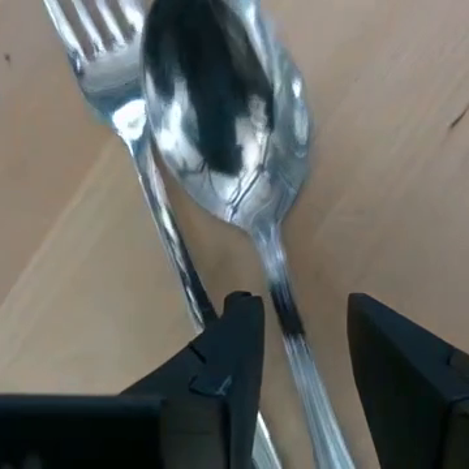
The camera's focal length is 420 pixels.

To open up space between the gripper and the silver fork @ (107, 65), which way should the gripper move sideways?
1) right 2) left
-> 1
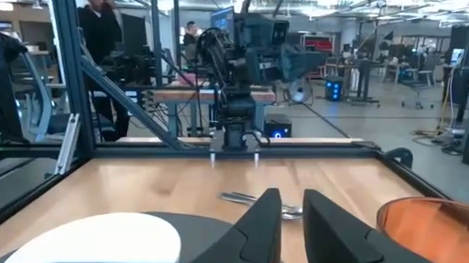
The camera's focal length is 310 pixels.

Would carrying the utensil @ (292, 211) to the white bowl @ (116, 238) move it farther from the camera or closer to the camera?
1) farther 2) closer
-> 2
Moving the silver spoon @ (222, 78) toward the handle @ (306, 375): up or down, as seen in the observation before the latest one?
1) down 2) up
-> 1
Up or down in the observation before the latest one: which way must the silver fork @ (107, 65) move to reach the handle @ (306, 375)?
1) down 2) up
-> 1
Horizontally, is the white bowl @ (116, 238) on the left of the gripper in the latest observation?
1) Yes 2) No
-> 1
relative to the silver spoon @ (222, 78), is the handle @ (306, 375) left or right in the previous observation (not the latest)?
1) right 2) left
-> 1
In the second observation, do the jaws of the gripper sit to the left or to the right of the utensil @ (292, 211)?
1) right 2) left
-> 2
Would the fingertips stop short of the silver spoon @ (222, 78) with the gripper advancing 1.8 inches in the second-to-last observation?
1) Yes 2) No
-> 2
